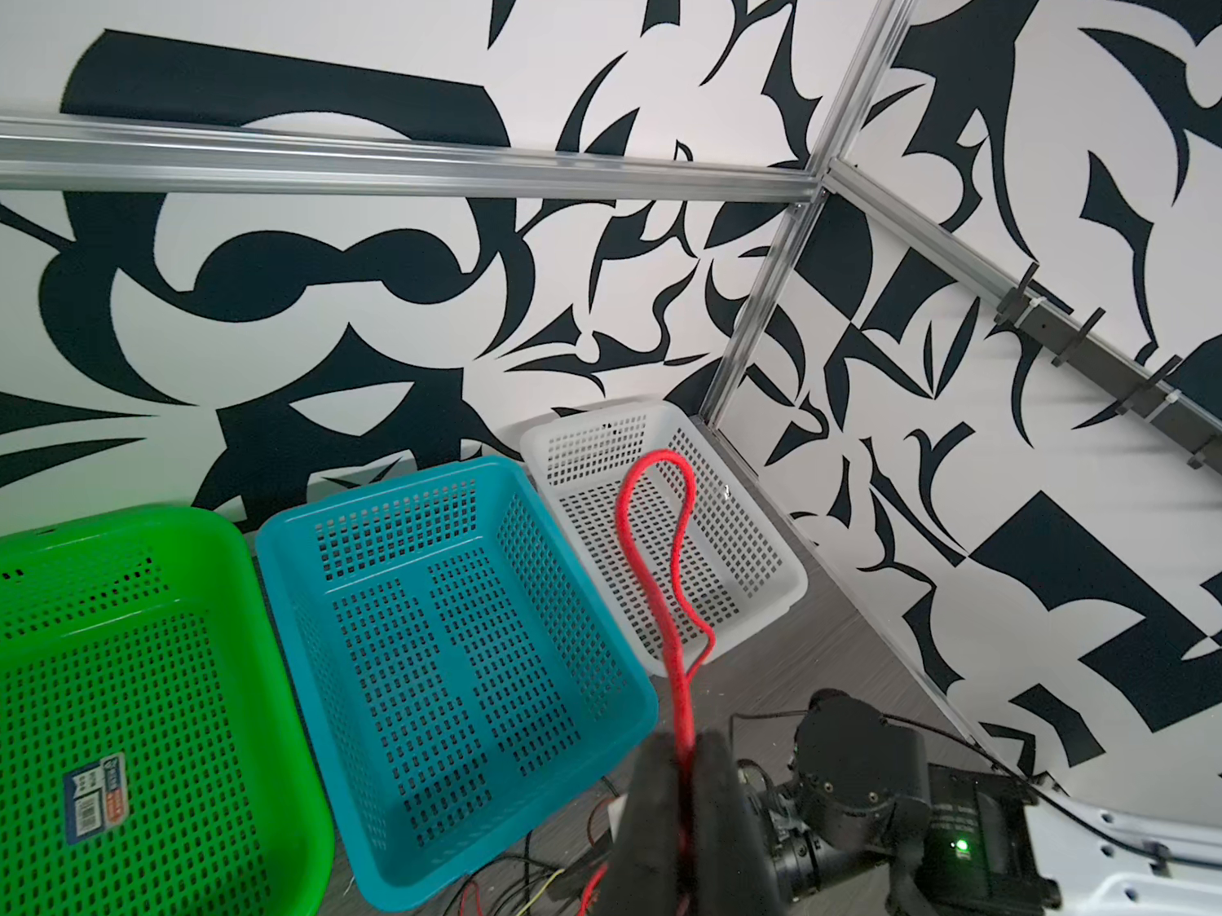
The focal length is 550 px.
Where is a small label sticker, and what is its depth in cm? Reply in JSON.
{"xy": [97, 808], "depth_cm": 42.5}
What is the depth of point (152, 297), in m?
0.417
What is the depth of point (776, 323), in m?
0.919
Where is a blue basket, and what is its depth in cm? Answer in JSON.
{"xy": [472, 683], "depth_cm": 58.0}
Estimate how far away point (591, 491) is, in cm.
81.6
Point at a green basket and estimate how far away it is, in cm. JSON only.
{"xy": [81, 669], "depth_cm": 47.7}
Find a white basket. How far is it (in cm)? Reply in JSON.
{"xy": [743, 577], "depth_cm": 76.6}
